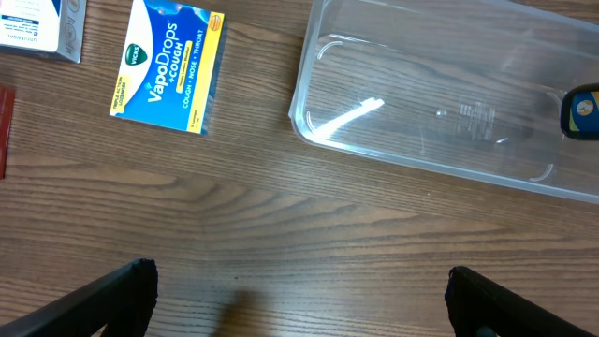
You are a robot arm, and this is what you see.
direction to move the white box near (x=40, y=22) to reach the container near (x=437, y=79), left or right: right
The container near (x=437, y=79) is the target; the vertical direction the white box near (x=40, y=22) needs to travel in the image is down.
